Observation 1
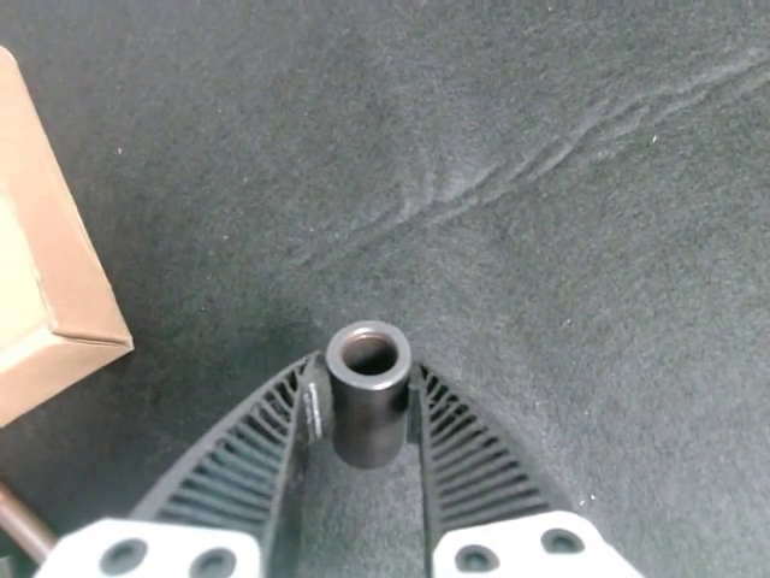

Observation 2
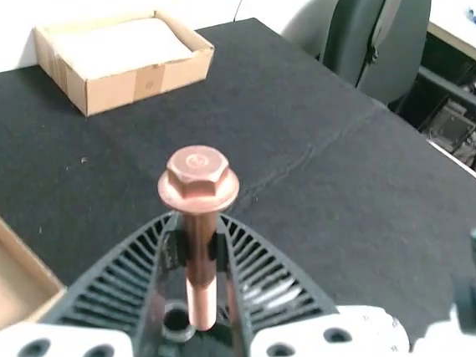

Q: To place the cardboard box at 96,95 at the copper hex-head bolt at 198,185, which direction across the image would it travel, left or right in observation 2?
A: Right
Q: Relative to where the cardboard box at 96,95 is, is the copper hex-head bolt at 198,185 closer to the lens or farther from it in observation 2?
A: Closer
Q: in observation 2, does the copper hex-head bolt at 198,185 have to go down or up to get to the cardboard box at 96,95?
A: Up
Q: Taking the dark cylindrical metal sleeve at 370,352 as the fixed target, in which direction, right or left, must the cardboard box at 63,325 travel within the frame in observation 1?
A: Right
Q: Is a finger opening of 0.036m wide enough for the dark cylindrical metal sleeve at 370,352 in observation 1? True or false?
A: True
